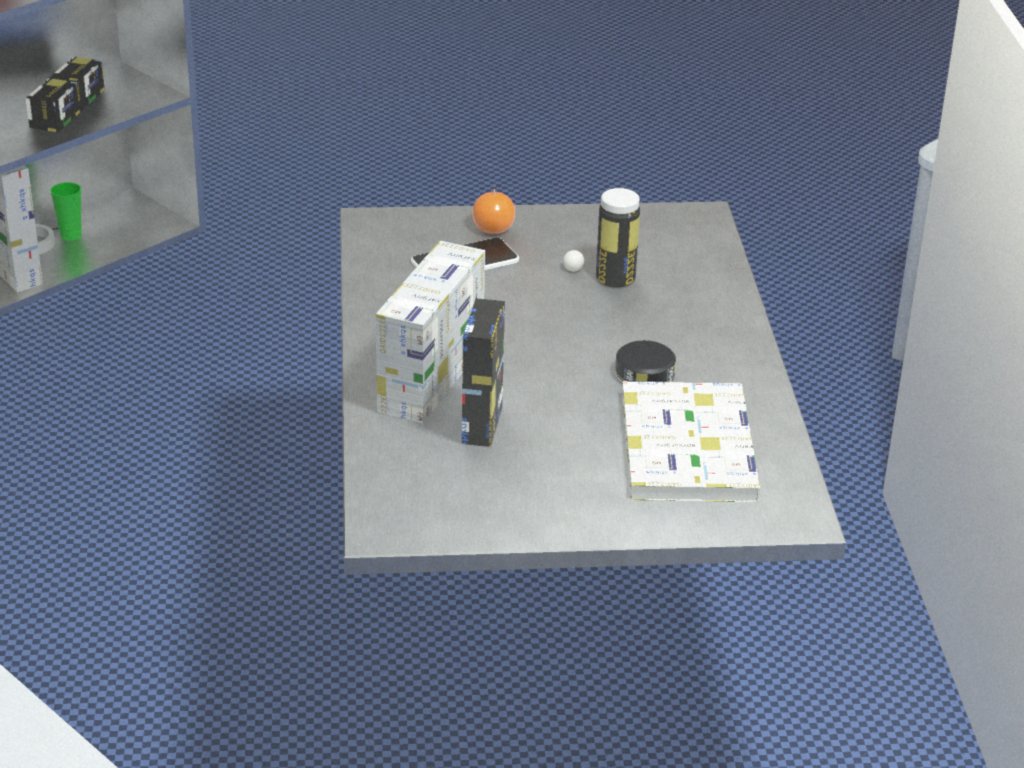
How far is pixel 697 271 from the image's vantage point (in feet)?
10.12

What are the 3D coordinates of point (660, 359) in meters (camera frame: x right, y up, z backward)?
(0.209, 0.034, -2.808)

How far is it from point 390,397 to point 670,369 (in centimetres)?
39.8

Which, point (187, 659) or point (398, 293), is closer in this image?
point (398, 293)

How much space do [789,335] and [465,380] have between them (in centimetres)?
160.6

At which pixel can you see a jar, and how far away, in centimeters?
(618, 237), 298.2 centimeters

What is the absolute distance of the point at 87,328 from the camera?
4064 millimetres

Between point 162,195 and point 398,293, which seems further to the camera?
point 162,195

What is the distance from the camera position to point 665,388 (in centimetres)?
276.7

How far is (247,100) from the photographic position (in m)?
4.96

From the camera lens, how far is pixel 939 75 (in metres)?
5.17

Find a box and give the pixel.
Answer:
[482, 372]

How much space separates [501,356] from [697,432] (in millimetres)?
283

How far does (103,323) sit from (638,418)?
171.4 centimetres

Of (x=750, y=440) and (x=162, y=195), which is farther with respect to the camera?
(x=162, y=195)

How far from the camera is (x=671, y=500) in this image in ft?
8.50

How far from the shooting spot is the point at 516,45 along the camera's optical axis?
5273 millimetres

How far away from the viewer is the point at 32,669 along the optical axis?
10.529 feet

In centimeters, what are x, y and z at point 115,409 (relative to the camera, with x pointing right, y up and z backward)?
(-76.0, -4.9, -382.6)
